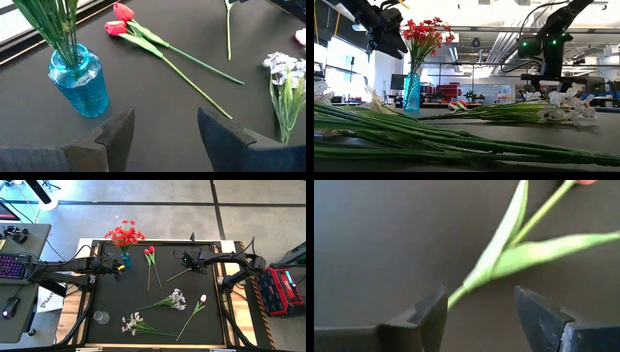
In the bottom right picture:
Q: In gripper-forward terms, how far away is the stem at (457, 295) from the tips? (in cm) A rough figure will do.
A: 3 cm forward.
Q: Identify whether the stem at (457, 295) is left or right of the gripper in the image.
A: Left for the stem at (457, 295).
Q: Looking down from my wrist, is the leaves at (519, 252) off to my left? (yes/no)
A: no
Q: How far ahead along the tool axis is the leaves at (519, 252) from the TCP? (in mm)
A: Looks like 24 mm.
